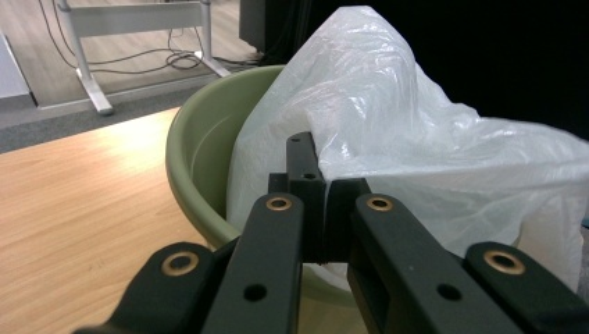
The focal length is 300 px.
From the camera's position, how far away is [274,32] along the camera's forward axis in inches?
71.64

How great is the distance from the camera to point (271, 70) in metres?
0.261

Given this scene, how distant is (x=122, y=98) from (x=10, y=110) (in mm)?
474

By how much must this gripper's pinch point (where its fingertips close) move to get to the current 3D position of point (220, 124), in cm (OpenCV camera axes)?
(-6.3, -2.9, 13.1)

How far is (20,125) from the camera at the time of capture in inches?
53.51

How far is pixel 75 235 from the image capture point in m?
0.329

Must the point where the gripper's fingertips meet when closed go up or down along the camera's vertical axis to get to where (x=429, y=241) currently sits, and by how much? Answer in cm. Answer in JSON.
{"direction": "down", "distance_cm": 2.0}

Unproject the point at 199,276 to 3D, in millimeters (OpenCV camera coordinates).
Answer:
(-18, 20, 57)

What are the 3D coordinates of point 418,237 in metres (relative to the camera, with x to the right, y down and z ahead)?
(0.027, 0.015, 0.064)

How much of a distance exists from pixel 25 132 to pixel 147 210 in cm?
141.5

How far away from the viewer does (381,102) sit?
144 millimetres

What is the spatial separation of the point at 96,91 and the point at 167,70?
47.7 cm

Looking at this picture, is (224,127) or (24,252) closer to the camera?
(224,127)

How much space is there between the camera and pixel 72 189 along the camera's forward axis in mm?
375

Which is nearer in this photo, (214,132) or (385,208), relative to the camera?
(385,208)

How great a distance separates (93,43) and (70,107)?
2.781 feet

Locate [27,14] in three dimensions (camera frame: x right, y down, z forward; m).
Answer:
(-1.975, -1.125, 2.217)

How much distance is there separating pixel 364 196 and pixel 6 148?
66.40 inches

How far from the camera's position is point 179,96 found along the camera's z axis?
1.737 m

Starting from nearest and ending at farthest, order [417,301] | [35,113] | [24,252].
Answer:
[417,301] → [24,252] → [35,113]

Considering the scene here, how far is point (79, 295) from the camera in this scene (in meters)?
0.285

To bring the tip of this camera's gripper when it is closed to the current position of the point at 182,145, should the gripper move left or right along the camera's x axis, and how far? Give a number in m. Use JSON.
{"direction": "left", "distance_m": 0.070}

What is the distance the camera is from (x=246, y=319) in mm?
46

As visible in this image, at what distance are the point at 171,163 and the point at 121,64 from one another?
213.9cm

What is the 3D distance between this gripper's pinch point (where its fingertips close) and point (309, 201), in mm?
26

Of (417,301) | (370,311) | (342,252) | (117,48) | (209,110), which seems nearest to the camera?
(417,301)

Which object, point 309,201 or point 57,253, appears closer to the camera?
point 309,201
